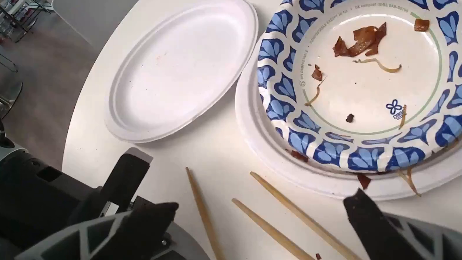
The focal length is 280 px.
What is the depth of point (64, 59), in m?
2.655
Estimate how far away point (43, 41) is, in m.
3.295
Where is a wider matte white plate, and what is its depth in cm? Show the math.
Position in the image: (178, 70)
Edge pixels: (107, 127), (254, 9)
Size in pixels = sqrt((254 - 107)**2 + (127 - 9)**2) = 189 px
Physical size ~ 25.4 cm
Depth = focal length * physical size / size in pixels = 280 * 25.4 / 189 = 37.6 cm
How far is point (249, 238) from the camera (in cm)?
24.0
